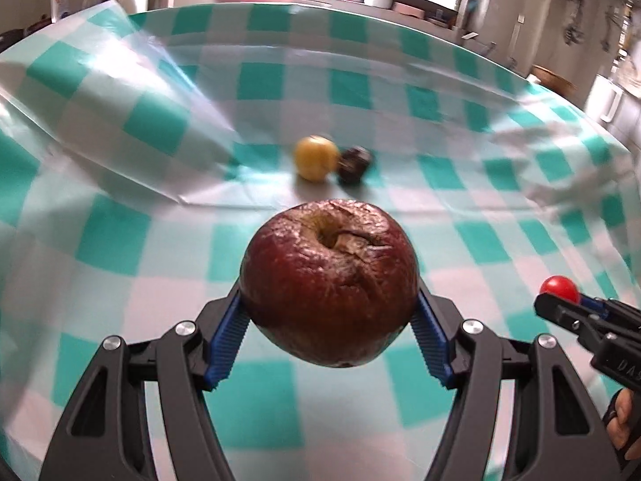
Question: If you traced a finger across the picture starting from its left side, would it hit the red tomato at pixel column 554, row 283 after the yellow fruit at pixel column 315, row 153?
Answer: yes

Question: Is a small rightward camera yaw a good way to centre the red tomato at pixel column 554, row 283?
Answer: yes

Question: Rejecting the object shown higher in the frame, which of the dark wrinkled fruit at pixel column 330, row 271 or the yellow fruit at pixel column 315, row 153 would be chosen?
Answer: the dark wrinkled fruit

